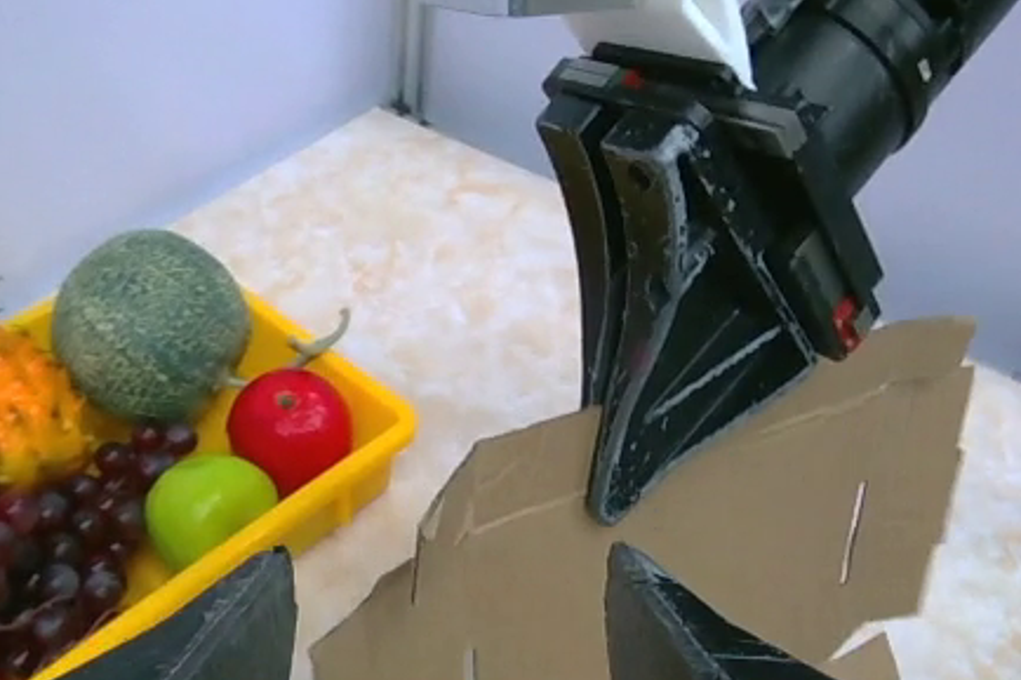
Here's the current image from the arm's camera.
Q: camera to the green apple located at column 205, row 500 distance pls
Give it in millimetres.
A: 491 millimetres
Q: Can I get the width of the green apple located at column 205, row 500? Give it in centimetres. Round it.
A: 7 centimetres
